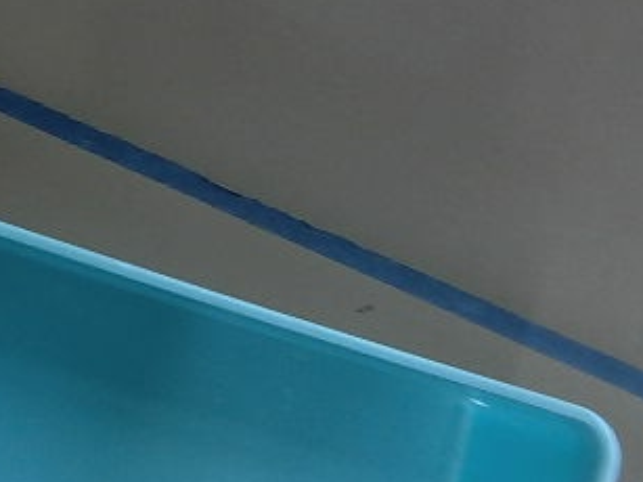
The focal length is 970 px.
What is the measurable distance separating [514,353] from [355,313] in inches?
2.59

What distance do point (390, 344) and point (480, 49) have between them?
4.98 inches

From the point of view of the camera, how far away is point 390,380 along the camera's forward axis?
0.393 metres

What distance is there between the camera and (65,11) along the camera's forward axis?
38.3cm

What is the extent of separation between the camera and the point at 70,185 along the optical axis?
381 millimetres

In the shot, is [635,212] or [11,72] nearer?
[11,72]

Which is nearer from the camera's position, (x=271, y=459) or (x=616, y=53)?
(x=271, y=459)

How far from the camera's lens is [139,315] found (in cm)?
38.2

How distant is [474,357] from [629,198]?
9.1cm

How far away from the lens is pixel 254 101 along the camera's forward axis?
392 millimetres

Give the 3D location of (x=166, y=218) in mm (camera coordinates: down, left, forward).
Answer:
(-9, 62, 386)

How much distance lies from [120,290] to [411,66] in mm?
150

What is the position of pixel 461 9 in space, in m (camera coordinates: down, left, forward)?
(-0.096, -0.058, 0.404)

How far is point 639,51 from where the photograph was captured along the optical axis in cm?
41.3

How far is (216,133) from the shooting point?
390 millimetres

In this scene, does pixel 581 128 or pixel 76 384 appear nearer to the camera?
pixel 76 384

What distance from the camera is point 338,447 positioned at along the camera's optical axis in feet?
1.278

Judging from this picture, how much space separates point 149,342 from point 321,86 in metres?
0.125

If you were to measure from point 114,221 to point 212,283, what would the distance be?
0.047 metres

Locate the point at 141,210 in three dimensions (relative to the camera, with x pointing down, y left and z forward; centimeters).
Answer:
(-1.2, 7.2, 38.5)

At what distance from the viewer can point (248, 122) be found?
1.285 ft
